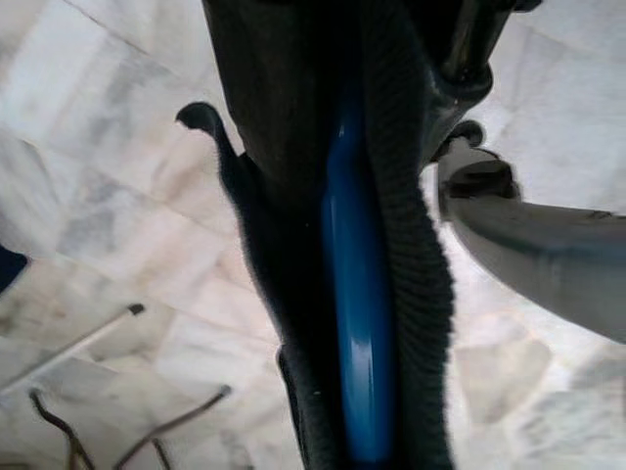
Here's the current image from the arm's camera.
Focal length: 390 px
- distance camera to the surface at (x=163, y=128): 79.4 cm
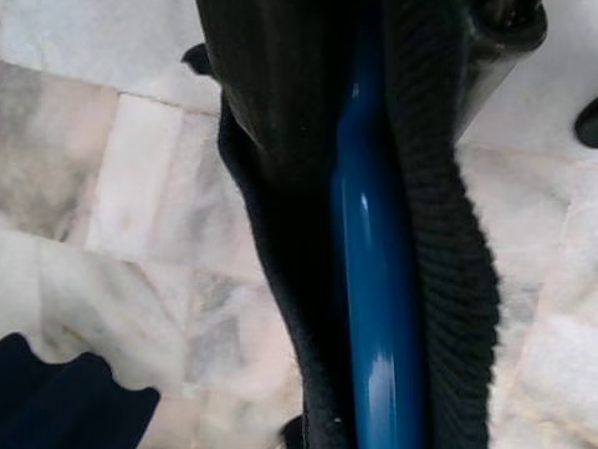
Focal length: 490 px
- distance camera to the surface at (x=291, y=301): 8.6 cm
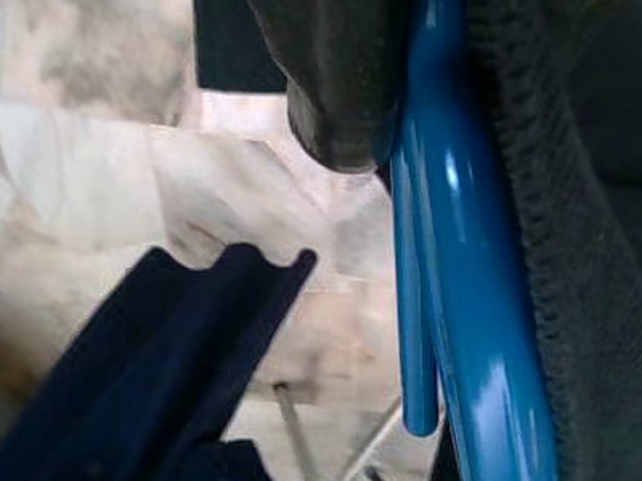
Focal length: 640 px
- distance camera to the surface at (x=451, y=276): 6.0 cm
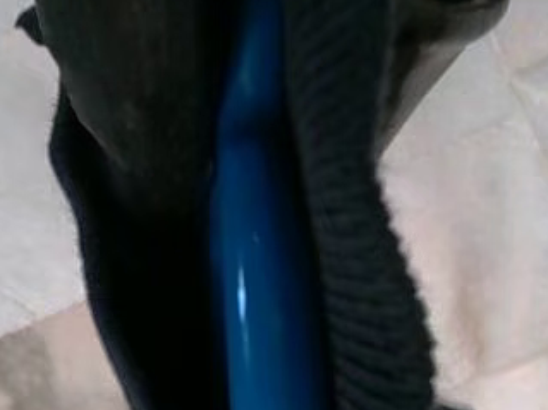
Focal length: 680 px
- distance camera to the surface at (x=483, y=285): 76.1 cm
